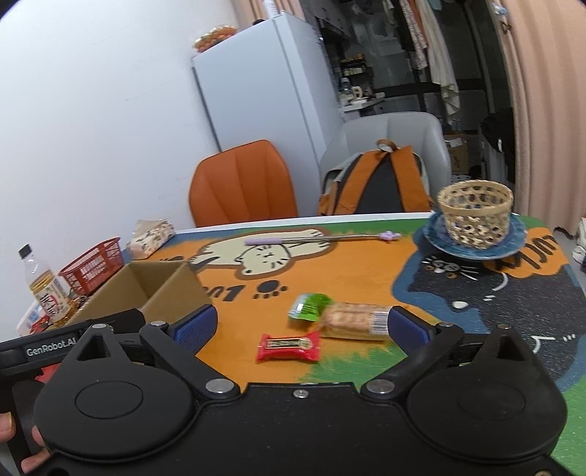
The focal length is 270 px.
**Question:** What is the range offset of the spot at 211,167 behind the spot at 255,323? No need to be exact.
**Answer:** 83 cm

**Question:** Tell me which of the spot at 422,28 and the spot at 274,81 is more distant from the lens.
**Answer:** The spot at 422,28

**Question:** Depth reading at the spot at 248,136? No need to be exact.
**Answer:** 120 cm

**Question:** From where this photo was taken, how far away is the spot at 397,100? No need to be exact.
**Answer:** 268 cm

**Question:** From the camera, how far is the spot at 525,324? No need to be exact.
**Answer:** 21 cm

